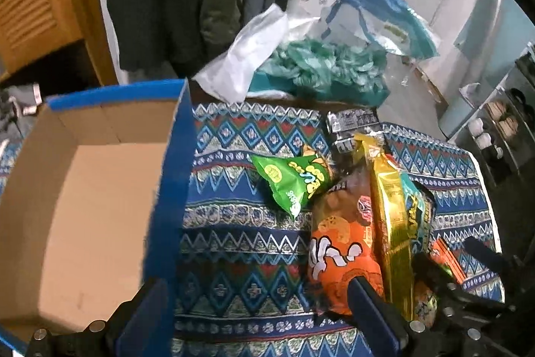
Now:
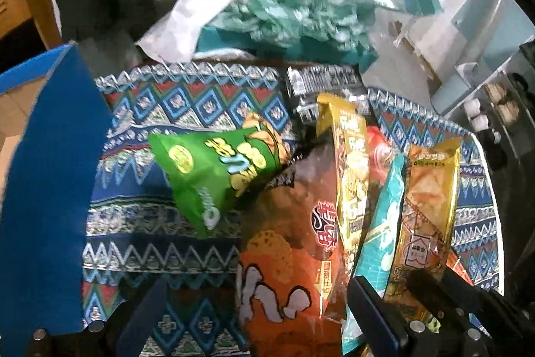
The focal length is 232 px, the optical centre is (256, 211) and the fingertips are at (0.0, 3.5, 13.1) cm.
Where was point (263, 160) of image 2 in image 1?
[323, 176]
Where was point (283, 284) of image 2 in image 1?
[344, 244]
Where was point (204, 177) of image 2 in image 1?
[290, 185]
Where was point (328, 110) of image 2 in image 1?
[362, 145]
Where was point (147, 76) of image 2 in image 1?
[224, 112]
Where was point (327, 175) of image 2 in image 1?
[365, 182]
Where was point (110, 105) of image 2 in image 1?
[196, 131]
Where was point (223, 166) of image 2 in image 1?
[302, 178]
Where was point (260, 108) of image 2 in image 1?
[309, 141]
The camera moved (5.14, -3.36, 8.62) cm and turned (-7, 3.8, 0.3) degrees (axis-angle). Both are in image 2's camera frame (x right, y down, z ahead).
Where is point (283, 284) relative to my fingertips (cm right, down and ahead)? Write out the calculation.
In image 1: (344, 244)
Lens distortion: small
Without the rotation = (344, 244) rotated by (7, -3.8, -0.3) degrees = (326, 215)
Shift in y = 215 - 284 = -69 px
Pixels from centre = 215 - 211 = 4 px
Depth = (focal length * move down - pixels from centre * move ahead) / shift = (232 * (-3.36) - 4 * 8.62) / (-69) = (-779.52 - 34.48) / (-69) = -814 / (-69) = 11.8 cm
Right of the camera ~ 1.4 cm
Down from the camera ~ 3.9 cm
From the fingertips = (right, down, depth) - fingertips = (1.4, 3.9, 11.8) - (0.0, 3.5, 13.1) = (1.4, 0.4, -1.3) cm
Between the fingers? yes
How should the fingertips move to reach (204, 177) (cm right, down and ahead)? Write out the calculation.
In image 1: (290, 185)
Lens distortion: small
Without the rotation = (290, 185) rotated by (7, -3.8, -0.3) degrees = (275, 156)
Shift in x = 275 - 204 = 71 px
Pixels from centre = 275 - 256 = 19 px
Depth = (focal length * move right - pixels from centre * move ahead) / shift = (232 * 5.14 - 19 * 8.62) / 71 = (1192.48 - 163.78) / 71 = 1028.7 / 71 = 14.5 cm
Right of the camera = (x - centre x) * depth / focal length = (204 - 256) * 14.5 / 232 = -3.2 cm
Down from the camera = (y - centre y) * depth / focal length = (177 - 211) * 14.5 / 232 = -2.1 cm
From the fingertips = (right, down, depth) - fingertips = (-3.2, -2.1, 14.5) - (0.0, 3.5, 13.1) = (-3.2, -5.6, 1.4) cm
Between the fingers? no
